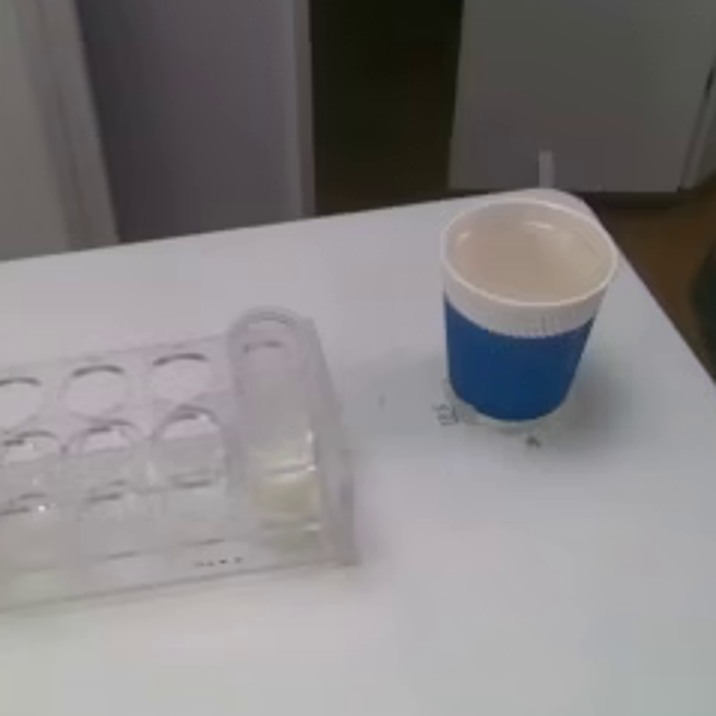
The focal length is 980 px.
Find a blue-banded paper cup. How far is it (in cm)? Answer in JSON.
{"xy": [531, 259], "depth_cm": 43.7}
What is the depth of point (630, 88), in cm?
155.8
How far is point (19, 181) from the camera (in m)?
1.12
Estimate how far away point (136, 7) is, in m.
1.25
